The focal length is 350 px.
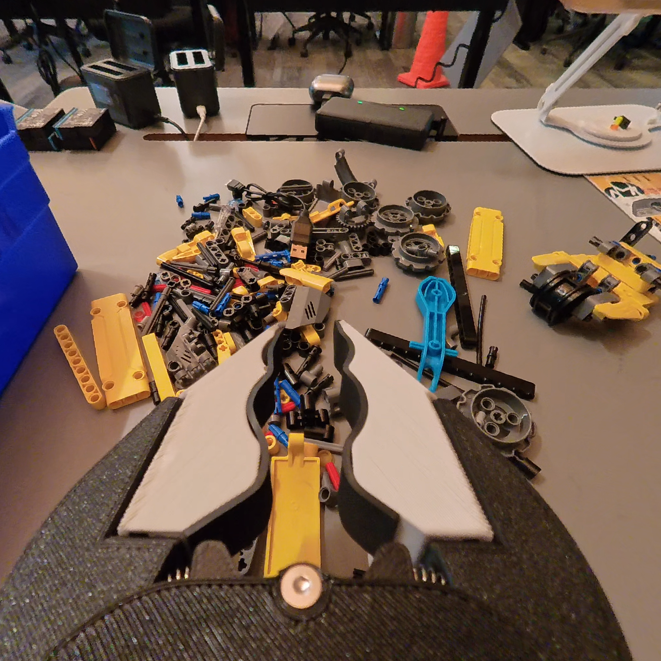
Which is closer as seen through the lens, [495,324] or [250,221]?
[495,324]

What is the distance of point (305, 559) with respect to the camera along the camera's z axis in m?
0.141

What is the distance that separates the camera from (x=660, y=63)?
3343 mm

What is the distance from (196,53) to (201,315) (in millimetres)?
426

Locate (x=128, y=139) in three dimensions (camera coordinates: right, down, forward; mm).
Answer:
(-236, -219, 415)

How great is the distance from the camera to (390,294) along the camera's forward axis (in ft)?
0.864

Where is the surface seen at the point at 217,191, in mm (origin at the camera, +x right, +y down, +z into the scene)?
(-112, -132, 348)

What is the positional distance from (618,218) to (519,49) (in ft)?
14.023

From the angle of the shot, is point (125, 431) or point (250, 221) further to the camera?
point (250, 221)

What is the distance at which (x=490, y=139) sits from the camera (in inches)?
18.18

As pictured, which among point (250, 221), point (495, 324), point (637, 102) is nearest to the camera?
point (495, 324)

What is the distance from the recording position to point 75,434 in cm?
17.6

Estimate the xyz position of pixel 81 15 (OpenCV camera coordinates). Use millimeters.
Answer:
(-903, -1119, 1317)

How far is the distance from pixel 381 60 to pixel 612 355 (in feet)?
12.585

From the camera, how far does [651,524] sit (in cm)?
16.7

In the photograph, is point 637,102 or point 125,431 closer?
point 125,431

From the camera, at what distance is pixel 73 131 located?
0.374 meters

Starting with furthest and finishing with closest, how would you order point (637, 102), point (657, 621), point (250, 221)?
point (637, 102), point (250, 221), point (657, 621)

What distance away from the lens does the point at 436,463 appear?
76mm

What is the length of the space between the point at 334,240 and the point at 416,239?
64 millimetres

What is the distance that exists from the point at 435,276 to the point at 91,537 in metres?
0.266

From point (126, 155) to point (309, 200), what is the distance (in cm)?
22.5

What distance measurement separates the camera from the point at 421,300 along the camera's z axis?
0.245 m
